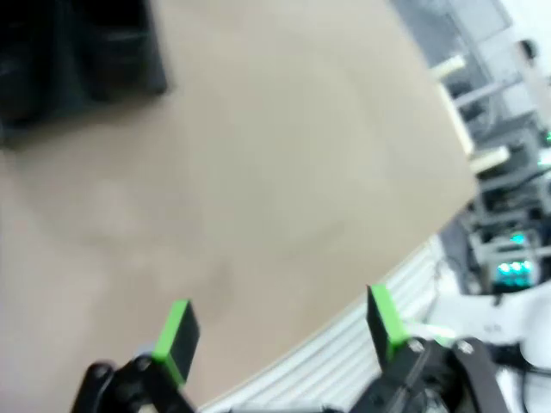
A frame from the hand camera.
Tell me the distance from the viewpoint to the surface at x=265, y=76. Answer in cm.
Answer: 44.4 centimeters.
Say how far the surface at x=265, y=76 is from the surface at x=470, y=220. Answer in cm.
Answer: 239.2 centimeters.
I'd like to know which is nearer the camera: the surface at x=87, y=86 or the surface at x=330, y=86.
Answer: The surface at x=87, y=86.
